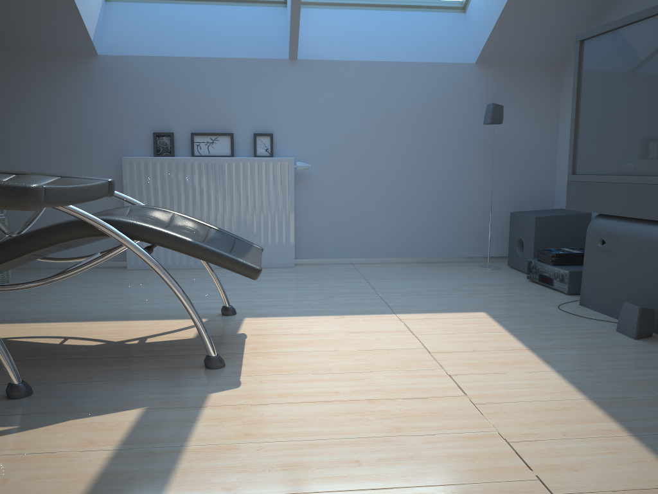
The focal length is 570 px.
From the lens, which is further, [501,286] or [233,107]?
[233,107]

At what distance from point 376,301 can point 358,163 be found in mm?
1473

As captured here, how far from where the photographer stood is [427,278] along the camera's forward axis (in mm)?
3776

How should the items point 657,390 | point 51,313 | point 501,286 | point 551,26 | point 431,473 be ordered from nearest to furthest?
1. point 431,473
2. point 657,390
3. point 51,313
4. point 501,286
5. point 551,26

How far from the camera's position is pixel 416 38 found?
169 inches

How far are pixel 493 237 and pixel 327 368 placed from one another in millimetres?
2757

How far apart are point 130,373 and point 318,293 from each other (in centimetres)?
146

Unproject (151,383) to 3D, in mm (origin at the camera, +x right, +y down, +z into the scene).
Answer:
(-601, 462, 1928)

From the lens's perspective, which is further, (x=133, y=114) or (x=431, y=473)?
(x=133, y=114)

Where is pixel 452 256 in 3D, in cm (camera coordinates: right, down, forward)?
(96, 7, 444)

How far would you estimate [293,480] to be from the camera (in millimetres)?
1334

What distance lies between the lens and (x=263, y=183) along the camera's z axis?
4.09 meters

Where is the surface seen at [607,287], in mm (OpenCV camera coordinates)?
(1388, 200, 2839)

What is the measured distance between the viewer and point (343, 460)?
1423 mm

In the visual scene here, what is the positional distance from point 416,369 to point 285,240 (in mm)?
2238

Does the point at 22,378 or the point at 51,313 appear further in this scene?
the point at 51,313

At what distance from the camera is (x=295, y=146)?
4198 millimetres

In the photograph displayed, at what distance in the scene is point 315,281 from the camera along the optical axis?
145 inches

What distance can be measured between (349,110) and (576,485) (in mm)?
3309

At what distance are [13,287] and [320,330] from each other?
4.05 ft

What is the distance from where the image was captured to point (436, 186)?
14.3ft

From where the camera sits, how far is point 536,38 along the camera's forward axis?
4.02 meters

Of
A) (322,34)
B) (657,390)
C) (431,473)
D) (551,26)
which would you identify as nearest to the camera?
(431,473)
